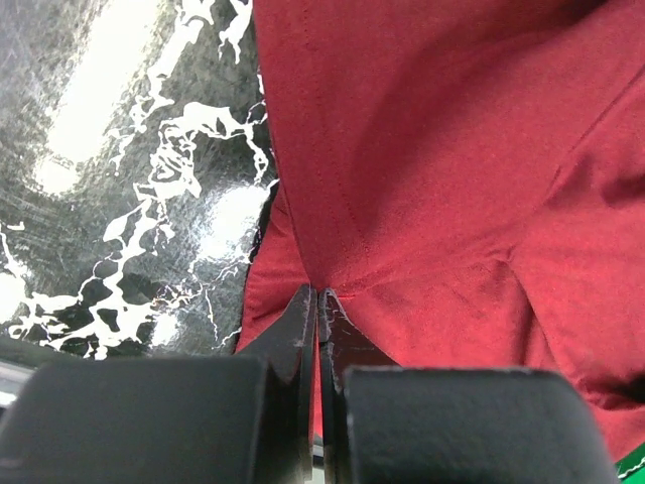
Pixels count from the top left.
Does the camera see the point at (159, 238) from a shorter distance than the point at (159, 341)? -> Yes.
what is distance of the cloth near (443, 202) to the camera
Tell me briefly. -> Approximately 0.206 m.
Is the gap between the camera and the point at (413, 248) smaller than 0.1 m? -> No.
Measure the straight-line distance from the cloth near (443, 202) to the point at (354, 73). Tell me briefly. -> About 0.080 m.
